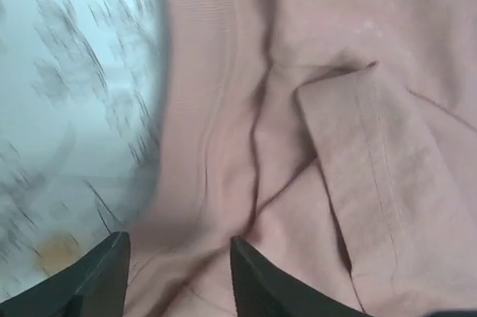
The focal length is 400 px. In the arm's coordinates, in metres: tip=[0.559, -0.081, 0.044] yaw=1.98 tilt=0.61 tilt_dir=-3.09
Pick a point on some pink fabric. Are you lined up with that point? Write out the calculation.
Pink fabric: pixel (337, 127)
Spot straight below the gripper: (165, 222)
Offset right in the picture ≈ 0.074 m
Offset up in the picture ≈ 0.039 m
Picture right, in the arm's axes = (cos(yaw), sin(yaw)) = (cos(1.98), sin(1.98)) = (-0.398, 0.917)
Picture up, in the arm's axes = (-sin(yaw), cos(yaw)) = (-0.917, -0.398)
Move = offset right · picture right + offset up · picture up = 0.074 · (-0.398, 0.917) + 0.039 · (-0.917, -0.398) = (-0.065, 0.052) m
Target = tip + move = (0.559, -0.081) + (-0.065, 0.052) = (0.494, -0.029) m
Length of the move = √((-0.065)² + 0.052²) = 0.083 m
Lined up (within 0.02 m)? 0.083 ≥ 0.02, so no
